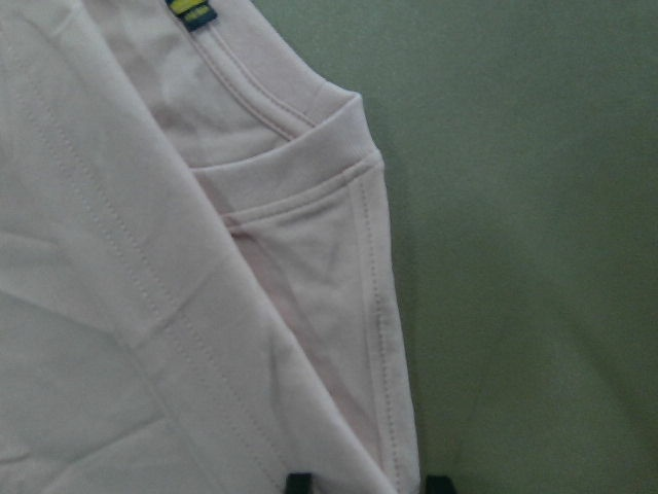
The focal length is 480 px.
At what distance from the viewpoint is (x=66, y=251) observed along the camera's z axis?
0.15 m

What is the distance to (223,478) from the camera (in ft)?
0.48

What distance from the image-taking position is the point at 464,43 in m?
0.16

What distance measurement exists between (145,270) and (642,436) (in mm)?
165

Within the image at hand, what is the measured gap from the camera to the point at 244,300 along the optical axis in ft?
0.49

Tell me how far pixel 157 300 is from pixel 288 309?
0.138 ft

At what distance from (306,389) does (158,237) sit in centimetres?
6.7

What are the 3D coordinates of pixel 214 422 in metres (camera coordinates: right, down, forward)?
(-0.036, 0.054, 0.146)

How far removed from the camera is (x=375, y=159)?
0.504 ft

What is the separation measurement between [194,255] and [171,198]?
0.02m

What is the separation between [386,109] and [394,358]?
0.08m

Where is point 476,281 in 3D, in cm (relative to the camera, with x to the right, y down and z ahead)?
(4.7, 1.1, 15.2)

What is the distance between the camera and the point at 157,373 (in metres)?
0.15

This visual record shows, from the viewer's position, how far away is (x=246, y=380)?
146 mm

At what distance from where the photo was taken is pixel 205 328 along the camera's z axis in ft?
0.49

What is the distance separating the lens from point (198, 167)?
0.16 metres

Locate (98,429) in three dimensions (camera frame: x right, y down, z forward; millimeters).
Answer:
(-73, 58, 150)

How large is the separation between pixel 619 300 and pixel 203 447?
0.453 ft
